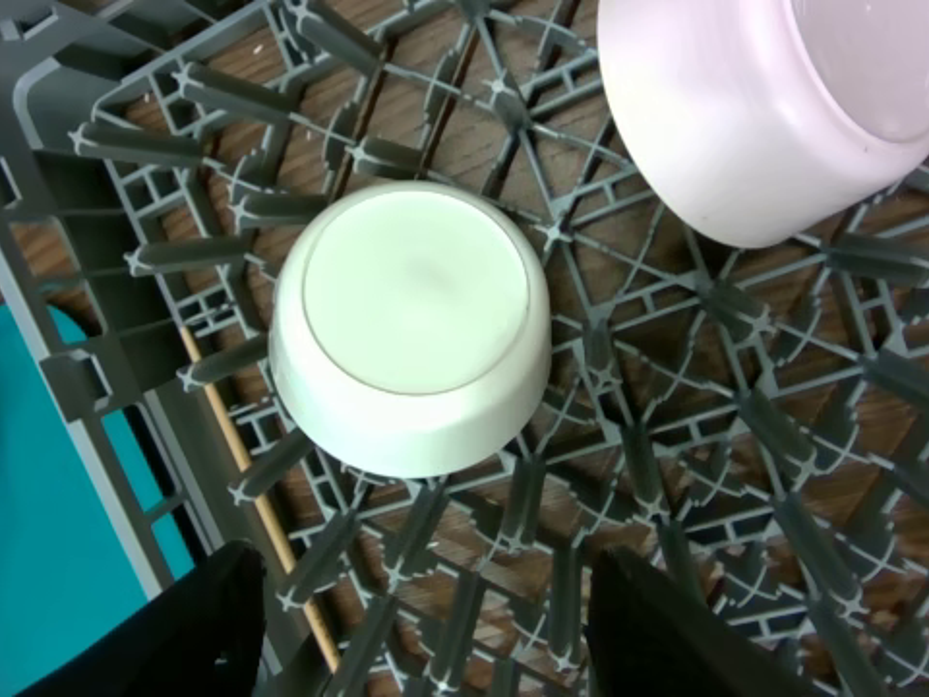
**Pushing the dish rack located at (130, 151) from its left side in the image, would it travel toward the middle or the edge of the photo?**
The middle

**To get the dish rack located at (130, 151) out of the picture by the shortest sideways route, do I slide it left or right?**
Left

